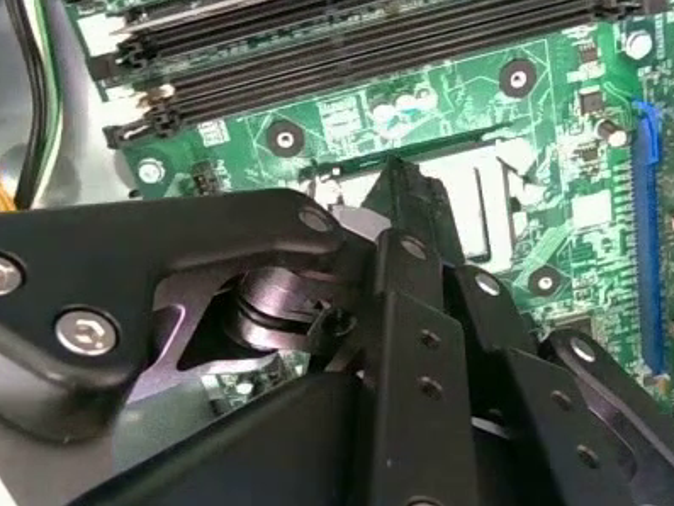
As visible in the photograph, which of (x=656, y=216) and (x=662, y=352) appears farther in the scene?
(x=662, y=352)

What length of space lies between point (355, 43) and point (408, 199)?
0.071 m

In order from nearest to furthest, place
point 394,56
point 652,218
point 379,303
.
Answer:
point 379,303, point 394,56, point 652,218

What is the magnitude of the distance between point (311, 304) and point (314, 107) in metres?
0.110

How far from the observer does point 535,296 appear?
0.798 ft

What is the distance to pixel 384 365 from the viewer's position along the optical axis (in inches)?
3.27

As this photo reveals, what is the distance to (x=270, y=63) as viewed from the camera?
198 millimetres

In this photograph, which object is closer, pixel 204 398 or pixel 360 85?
pixel 360 85

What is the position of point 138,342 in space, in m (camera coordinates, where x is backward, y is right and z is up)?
(-0.075, -0.022, -0.010)

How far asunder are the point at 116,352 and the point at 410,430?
33 mm

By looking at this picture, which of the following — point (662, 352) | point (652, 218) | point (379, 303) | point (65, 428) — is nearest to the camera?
point (65, 428)

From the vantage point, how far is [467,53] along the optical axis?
20.3 cm

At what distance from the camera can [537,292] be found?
24.3 cm

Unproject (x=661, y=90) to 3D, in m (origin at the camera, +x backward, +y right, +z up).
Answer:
(-0.212, 0.105, 0.052)

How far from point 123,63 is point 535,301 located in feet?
0.526

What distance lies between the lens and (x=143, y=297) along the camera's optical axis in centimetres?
8.1

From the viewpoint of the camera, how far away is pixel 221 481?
66 millimetres

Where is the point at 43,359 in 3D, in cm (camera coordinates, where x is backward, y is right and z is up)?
(-6.7, -2.9, -1.0)

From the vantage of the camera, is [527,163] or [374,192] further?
[527,163]

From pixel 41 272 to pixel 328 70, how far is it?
5.44 inches

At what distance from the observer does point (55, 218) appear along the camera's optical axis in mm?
85

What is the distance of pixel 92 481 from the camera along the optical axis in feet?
0.231
